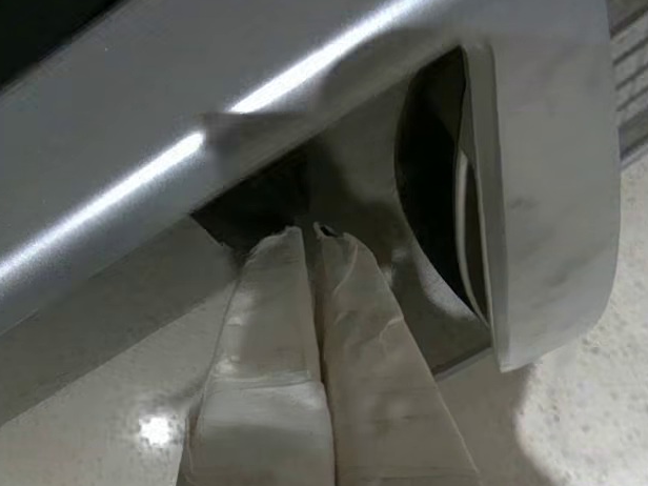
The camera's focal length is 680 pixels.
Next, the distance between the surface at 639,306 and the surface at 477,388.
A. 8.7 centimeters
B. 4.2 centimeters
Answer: A.
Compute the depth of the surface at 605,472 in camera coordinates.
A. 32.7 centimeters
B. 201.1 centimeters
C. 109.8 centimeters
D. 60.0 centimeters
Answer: A.
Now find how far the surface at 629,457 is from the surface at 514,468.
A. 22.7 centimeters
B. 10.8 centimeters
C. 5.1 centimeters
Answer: C.
